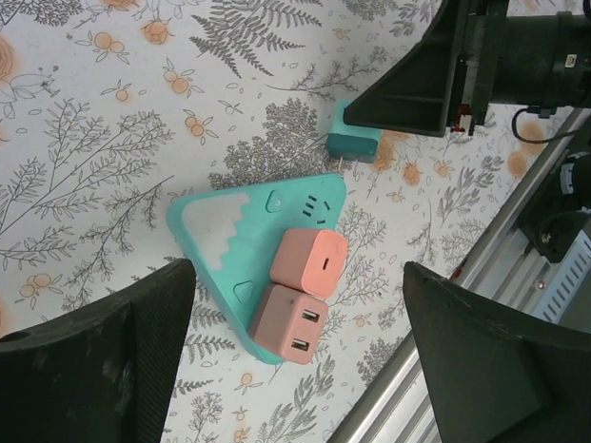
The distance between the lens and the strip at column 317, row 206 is 11.3 inches.
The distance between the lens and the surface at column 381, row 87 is 10.8 inches.
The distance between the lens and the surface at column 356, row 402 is 12.6 inches.
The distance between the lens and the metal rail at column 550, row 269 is 16.2 inches.
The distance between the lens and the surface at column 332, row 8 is 13.5 inches.
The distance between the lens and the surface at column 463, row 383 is 3.6 inches.
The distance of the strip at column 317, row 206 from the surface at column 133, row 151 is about 5.6 inches.
